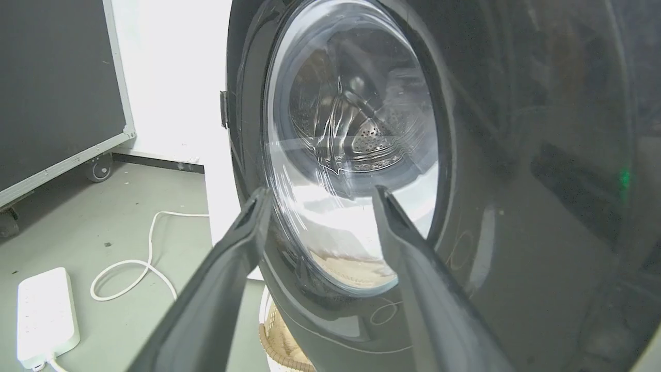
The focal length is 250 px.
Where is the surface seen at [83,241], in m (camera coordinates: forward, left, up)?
(0.742, 0.745, -0.185)

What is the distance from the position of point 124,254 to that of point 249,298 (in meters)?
0.41

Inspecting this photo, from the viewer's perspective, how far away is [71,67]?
77.4 cm

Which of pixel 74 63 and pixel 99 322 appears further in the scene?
pixel 74 63

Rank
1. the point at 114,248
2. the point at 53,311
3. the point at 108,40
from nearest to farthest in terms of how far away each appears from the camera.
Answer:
1. the point at 53,311
2. the point at 114,248
3. the point at 108,40

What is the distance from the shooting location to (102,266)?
2.194ft

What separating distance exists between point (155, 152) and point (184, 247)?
60.7 cm

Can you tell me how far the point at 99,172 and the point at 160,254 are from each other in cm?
58.1

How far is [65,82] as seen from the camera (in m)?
0.77

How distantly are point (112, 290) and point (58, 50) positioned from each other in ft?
2.45

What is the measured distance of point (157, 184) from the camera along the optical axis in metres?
1.04

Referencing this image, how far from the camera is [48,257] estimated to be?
0.67 meters

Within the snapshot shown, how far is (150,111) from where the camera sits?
3.424ft

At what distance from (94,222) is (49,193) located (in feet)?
1.07

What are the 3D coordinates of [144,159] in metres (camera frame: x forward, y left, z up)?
(1.160, 0.855, 0.098)

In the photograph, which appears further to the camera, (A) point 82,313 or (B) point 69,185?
(B) point 69,185

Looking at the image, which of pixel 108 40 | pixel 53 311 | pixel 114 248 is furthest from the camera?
pixel 108 40

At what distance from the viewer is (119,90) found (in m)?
0.97

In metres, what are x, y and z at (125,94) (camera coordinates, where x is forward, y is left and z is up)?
(1.002, 0.824, 0.351)

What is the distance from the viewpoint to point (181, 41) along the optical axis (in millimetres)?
903

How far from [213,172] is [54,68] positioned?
723 mm

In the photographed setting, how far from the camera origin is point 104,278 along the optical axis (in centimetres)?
63.8

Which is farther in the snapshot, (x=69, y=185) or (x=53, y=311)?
(x=69, y=185)
